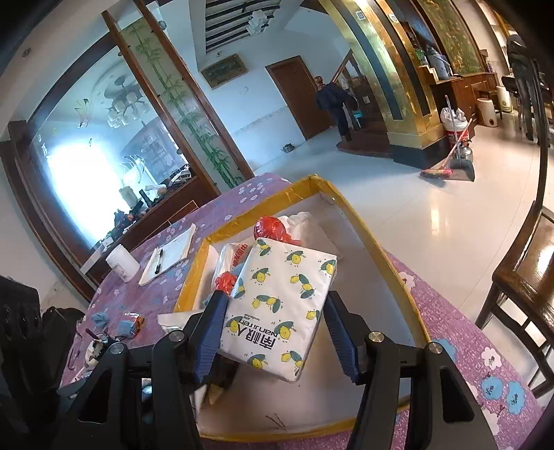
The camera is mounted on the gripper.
[request] For my depth test, please say which of the spot at pixel <447, 305> and the spot at pixel <305, 150> is the farther object.
(1) the spot at pixel <305, 150>
(2) the spot at pixel <447, 305>
[reply] (1) the spot at pixel <305, 150>
[request] camera to the spot at pixel <140, 248> distance pls
(1) 0.73 meters
(2) 0.28 meters
(3) 0.17 meters
(4) 0.45 meters
[reply] (1) 0.73 meters
[request] depth from camera for the spot at pixel <165, 343>
(1) 0.11 meters
(2) 0.07 meters
[reply] (2) 0.07 meters
[request] Please tell me the depth of the spot at pixel <403, 362> as seen from the camera.
(1) 0.06 meters
(2) 0.25 meters
(3) 0.12 meters
[reply] (1) 0.06 meters
[request] Find which of the spot at pixel <159, 208> and the spot at pixel <118, 249> lies farther from the camera.
(1) the spot at pixel <118, 249>
(2) the spot at pixel <159, 208>
[reply] (2) the spot at pixel <159, 208>
